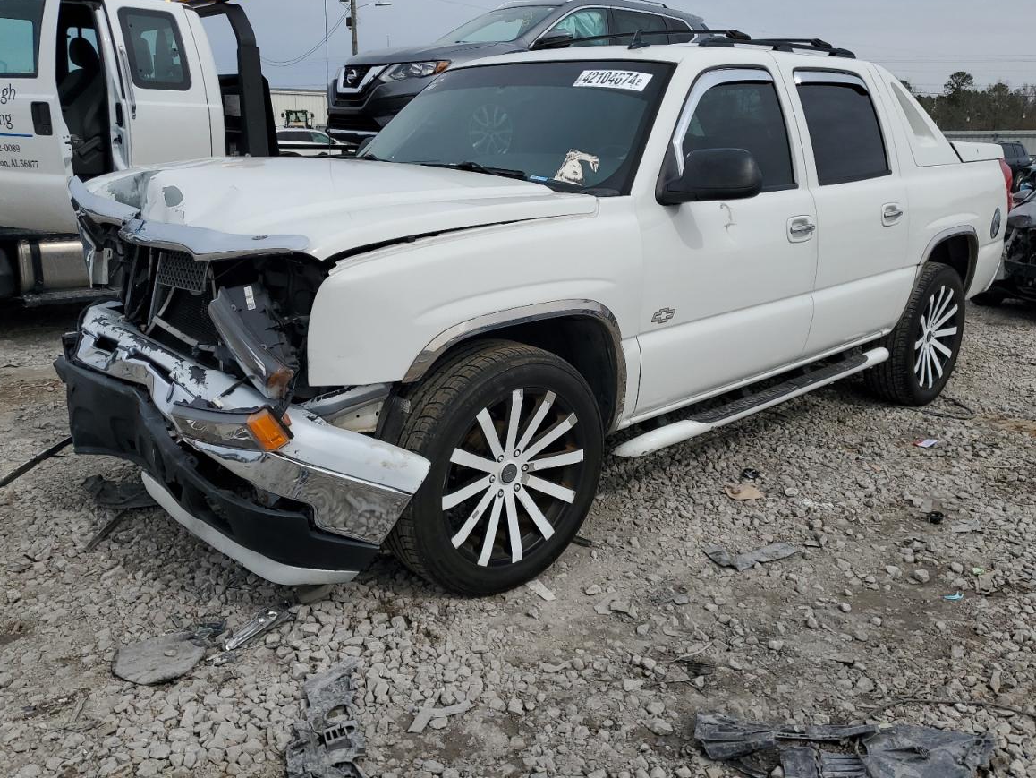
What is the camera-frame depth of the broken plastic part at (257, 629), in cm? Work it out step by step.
Edge pixels: (222, 648), (289, 609)
Physical size parallel to the image plane ≈ 25.2 cm
Size in the image = √((289 - 222)² + (648 - 609)²) = 78 px
Focal length ≈ 900 px
Distance from the camera = focal length × physical size / size in the image = 900 × 25.2 / 78 = 290.8 cm
